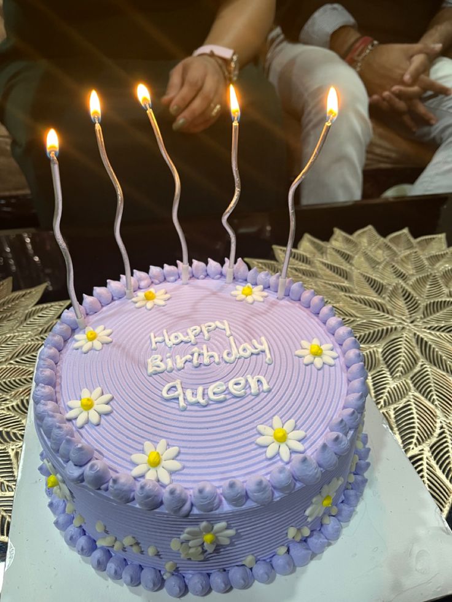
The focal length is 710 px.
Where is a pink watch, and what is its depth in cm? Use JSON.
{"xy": [224, 59], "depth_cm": 83.7}
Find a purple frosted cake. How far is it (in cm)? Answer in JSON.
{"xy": [202, 429], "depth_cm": 48.7}
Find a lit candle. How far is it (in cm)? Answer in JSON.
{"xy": [300, 179], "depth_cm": 53.5}
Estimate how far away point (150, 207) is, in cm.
91.5
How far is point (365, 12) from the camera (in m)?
0.838
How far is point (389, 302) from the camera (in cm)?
70.4
